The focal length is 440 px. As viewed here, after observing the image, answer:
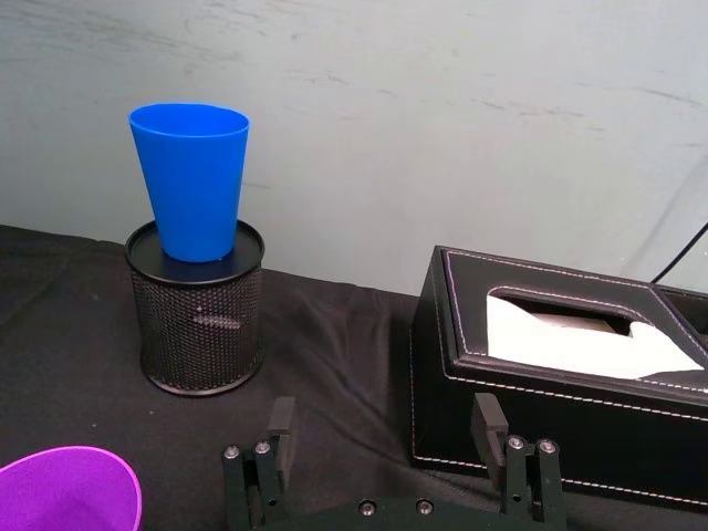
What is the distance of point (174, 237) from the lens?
0.26m

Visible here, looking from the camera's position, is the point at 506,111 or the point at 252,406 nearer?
the point at 252,406

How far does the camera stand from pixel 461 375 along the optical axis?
0.758ft

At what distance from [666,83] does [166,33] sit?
689mm

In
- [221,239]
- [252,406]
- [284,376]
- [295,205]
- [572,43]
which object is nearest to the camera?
[221,239]

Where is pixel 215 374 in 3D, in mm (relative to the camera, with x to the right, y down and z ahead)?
(-93, 72, 292)

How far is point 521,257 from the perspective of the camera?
755 mm

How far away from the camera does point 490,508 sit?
0.26m

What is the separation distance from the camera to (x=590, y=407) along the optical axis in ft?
0.77

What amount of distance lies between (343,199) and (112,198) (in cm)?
39.4

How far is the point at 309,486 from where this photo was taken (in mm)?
256

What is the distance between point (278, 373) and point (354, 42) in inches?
18.37

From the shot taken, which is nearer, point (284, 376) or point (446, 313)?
point (446, 313)

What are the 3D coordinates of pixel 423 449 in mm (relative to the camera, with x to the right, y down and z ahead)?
(44, 114, 270)

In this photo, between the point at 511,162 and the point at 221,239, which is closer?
the point at 221,239

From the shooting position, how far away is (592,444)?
253 millimetres

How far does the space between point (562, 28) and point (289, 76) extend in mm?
369

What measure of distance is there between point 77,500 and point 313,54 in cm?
57.2

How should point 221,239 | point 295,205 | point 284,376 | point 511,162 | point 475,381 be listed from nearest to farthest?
point 475,381 < point 221,239 < point 284,376 < point 511,162 < point 295,205

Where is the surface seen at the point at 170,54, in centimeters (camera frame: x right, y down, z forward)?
(-25.6, -29.8, 60.6)

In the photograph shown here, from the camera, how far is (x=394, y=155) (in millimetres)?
667

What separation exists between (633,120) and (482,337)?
55.7 centimetres

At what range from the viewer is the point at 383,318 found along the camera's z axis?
39.7cm
